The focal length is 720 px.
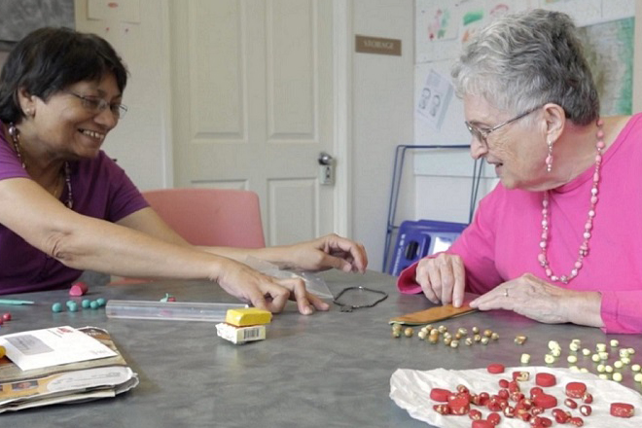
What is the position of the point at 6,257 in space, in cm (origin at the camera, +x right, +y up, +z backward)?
(-71, -10, -163)

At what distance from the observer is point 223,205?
7.57 feet

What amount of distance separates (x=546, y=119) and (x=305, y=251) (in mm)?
652

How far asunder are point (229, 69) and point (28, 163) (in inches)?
77.8

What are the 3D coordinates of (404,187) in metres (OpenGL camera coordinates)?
(0.50, 0.16, -4.34)

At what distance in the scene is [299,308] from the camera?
4.45 feet

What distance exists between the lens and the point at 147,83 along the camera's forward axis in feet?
10.9

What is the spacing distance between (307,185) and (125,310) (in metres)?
2.74

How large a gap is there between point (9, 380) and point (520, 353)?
0.70m

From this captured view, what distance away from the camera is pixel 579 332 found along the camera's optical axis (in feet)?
3.90

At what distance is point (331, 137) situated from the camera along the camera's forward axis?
13.4 ft

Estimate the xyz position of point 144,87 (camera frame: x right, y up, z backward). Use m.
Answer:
(-0.81, 0.58, -3.31)

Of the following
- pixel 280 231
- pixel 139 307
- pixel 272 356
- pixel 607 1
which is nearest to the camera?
pixel 272 356

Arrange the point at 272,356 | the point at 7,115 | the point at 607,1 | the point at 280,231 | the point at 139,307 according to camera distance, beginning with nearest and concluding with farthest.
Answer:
the point at 272,356 → the point at 139,307 → the point at 7,115 → the point at 607,1 → the point at 280,231

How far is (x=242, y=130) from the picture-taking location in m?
3.78

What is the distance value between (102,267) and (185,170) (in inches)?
83.0

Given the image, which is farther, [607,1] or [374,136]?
[374,136]

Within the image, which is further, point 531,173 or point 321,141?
point 321,141

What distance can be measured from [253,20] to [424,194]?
1.44 meters

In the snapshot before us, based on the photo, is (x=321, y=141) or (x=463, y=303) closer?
(x=463, y=303)

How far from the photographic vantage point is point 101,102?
181cm

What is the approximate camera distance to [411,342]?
3.68 feet

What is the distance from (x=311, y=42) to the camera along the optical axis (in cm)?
397
